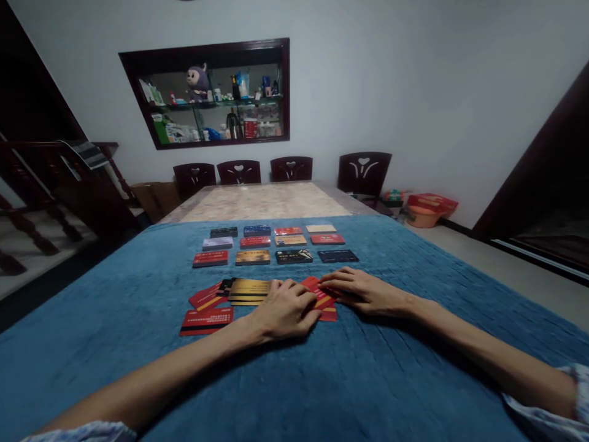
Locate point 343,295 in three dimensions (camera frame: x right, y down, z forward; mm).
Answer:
(87, 187, 388)

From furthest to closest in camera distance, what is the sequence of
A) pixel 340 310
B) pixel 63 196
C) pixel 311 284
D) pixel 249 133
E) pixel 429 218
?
pixel 429 218 > pixel 249 133 > pixel 63 196 > pixel 311 284 > pixel 340 310

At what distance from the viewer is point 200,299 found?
348 mm

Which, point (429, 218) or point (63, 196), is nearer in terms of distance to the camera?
point (63, 196)

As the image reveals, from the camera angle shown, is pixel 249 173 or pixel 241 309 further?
pixel 249 173

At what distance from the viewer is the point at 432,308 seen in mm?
323

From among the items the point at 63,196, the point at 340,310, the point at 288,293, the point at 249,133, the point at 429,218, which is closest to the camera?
the point at 288,293

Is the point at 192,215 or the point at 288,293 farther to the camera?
the point at 192,215

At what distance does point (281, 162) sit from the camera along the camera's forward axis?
1900mm

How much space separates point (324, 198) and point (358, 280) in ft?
2.49

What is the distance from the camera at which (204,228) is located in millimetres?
671

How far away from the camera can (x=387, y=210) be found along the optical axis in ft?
6.02

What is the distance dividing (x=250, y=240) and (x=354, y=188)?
168.0 cm

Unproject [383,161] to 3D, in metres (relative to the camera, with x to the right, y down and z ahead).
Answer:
(0.751, -0.693, 1.880)

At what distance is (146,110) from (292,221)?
1941 millimetres

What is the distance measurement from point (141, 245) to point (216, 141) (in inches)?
67.28

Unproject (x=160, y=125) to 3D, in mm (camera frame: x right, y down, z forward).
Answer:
(-1233, -1184, 1586)

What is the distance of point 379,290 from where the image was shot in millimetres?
346

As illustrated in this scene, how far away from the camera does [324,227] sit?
687 millimetres

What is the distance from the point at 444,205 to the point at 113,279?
8.145ft

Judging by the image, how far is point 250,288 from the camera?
383mm

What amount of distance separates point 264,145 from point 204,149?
629mm

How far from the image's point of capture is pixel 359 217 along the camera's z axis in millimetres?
804
